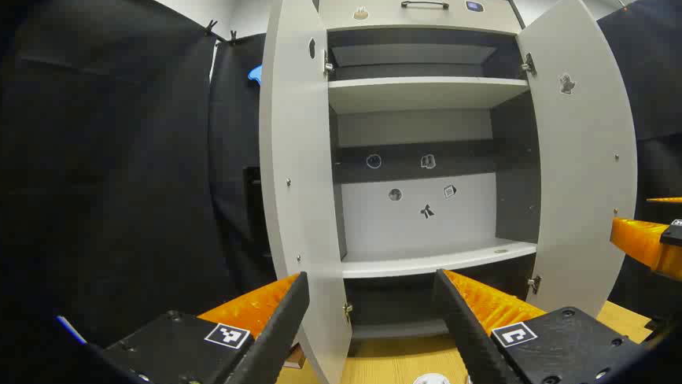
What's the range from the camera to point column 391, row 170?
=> 661 mm
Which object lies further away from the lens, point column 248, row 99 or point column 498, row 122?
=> Point column 248, row 99
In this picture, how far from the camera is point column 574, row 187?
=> 306 mm
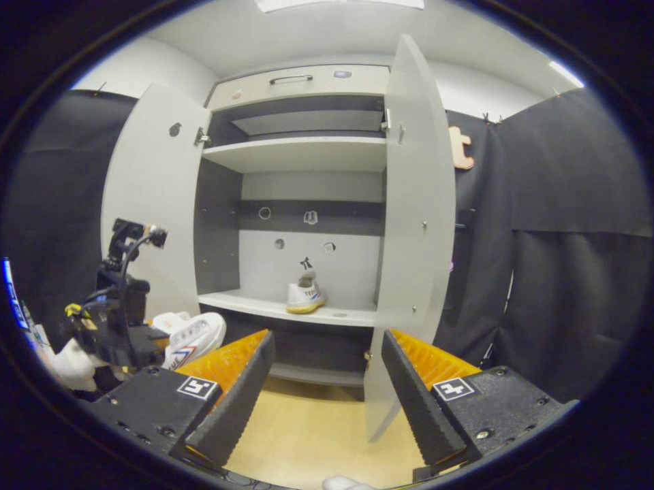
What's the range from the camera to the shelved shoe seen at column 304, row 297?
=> 492 mm
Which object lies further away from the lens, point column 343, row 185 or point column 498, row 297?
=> Point column 498, row 297
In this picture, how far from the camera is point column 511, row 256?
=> 807 mm
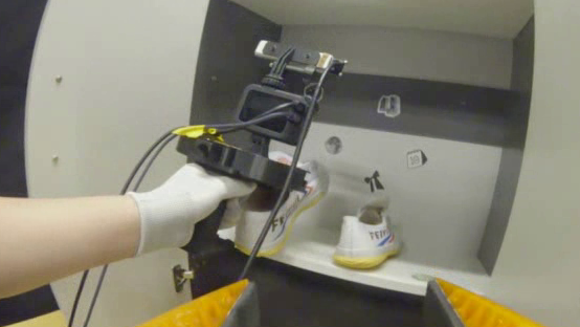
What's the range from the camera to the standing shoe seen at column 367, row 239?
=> 439 mm
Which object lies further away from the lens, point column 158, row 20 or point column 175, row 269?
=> Point column 175, row 269
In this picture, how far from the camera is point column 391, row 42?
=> 619 mm
